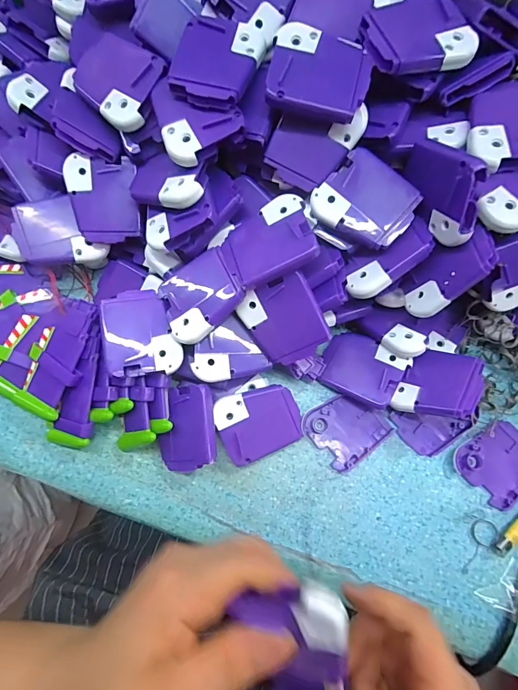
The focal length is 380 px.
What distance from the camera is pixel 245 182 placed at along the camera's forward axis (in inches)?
11.14

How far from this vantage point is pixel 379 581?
0.279 meters

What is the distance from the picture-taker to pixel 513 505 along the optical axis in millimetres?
285

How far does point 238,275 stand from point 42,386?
16.8 cm

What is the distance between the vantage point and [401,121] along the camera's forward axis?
25.1 cm

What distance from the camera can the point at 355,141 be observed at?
252 millimetres

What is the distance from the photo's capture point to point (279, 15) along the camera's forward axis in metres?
0.253

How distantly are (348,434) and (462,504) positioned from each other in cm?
9.9

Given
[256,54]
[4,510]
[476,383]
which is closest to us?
[256,54]

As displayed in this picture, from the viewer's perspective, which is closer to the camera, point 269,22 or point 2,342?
point 269,22

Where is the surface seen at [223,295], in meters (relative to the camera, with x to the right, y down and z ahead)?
(-0.024, -0.033, 0.257)

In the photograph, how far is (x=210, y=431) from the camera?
27.4 cm

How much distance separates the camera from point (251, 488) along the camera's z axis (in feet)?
0.956

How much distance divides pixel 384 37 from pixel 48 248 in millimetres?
266

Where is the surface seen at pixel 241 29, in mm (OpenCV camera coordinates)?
(-11, -202, 244)

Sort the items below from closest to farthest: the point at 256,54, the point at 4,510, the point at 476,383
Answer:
the point at 256,54
the point at 476,383
the point at 4,510

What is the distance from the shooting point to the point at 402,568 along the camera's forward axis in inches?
11.04

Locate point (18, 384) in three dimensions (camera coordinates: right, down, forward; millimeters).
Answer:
(-180, 29, 286)

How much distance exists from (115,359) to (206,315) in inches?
2.76

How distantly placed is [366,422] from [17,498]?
64.5 centimetres

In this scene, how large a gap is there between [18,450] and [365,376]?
271mm

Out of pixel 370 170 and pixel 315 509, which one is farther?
pixel 315 509
